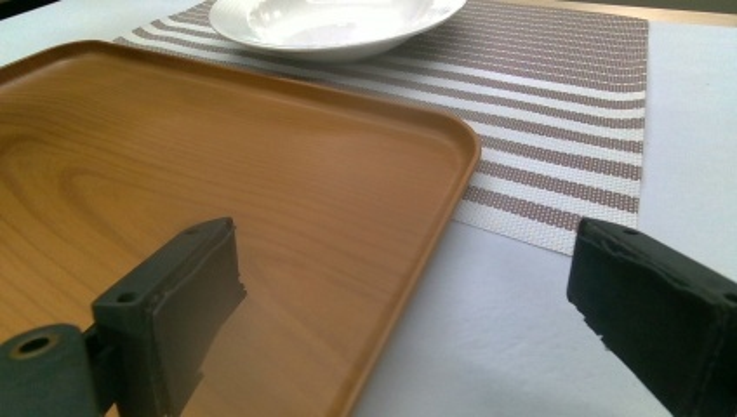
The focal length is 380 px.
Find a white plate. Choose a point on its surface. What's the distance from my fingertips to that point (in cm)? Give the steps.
Where the fingertips would meet: pixel (397, 230), depth ≈ 11.2 cm
White plate: pixel (329, 30), depth ≈ 33.0 cm
Ahead = object depth - fingertip depth = 33.0 - 11.2 = 21.8 cm
Right of the fingertips ≈ -4.2 cm
Down from the fingertips ≈ -16.2 cm
Straight-line distance = sqrt(ahead^2 + right^2 + down^2) = sqrt(21.8^2 + (-4.2)^2 + (-16.2)^2) = 27.5 cm
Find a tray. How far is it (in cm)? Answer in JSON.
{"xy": [157, 143], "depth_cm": 22.9}
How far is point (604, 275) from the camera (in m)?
0.084
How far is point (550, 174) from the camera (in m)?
0.194
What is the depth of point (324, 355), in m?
0.135
